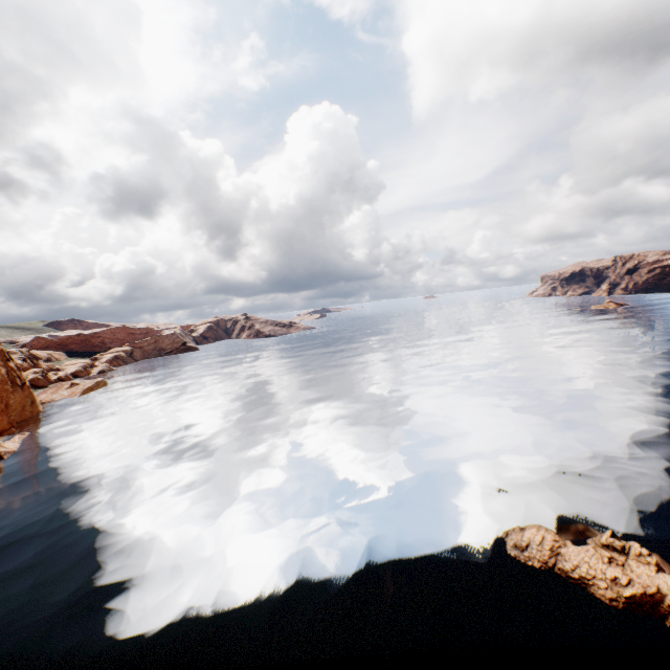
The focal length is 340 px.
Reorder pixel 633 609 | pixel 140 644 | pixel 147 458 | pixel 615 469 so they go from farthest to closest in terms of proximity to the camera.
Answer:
pixel 147 458 → pixel 615 469 → pixel 140 644 → pixel 633 609

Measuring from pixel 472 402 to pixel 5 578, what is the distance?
3569cm

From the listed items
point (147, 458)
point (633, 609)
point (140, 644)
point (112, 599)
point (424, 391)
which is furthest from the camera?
point (424, 391)

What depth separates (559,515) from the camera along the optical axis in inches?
664

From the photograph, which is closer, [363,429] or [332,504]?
[332,504]

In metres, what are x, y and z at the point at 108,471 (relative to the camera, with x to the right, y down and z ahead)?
(-19.13, 11.53, 28.28)

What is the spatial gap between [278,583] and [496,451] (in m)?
16.8

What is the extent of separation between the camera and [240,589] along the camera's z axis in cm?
1471

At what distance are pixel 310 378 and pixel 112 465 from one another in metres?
29.1

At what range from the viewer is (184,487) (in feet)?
79.6

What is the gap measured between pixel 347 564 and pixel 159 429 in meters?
30.0

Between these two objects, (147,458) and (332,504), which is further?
(147,458)

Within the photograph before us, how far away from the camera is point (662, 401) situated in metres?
28.8

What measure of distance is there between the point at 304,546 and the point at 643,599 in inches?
528

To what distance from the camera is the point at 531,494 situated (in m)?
18.7

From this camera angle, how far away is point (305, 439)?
30094 millimetres

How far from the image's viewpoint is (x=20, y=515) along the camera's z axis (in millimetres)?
23141

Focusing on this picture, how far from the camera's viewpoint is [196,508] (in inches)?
843

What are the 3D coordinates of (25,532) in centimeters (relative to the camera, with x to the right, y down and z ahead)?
(-1944, 1240, 2105)

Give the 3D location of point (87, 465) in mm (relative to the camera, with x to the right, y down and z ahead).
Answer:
(-22345, 11763, 30234)

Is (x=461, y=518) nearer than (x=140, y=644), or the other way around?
(x=140, y=644)

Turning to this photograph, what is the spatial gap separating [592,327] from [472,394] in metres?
49.7

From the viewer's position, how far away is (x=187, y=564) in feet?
54.5
